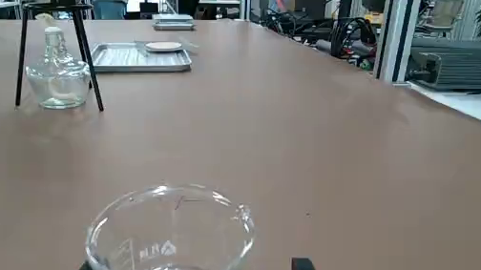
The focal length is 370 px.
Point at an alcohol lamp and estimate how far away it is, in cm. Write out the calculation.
Position in the image: (58, 75)
Opposite edges: (27, 76), (70, 55)
Span in the image = sqrt((70 - 27)**2 + (76 - 55)**2) = 48 px
Real span ~ 6.0 cm
Depth = focal length * real span / span in the image = 370 * 6.0 / 48 = 46.2 cm
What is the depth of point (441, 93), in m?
0.624
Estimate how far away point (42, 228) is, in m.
0.244
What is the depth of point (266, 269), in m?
0.214
